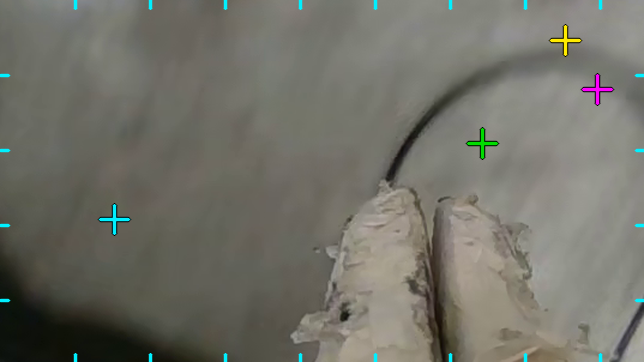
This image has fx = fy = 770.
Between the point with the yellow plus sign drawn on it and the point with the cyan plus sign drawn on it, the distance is 339 mm.
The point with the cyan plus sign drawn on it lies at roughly 567 mm from the camera.
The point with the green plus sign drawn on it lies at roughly 534 mm from the camera.
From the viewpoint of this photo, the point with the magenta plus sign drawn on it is 521 mm away.
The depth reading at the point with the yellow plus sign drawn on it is 517 mm.
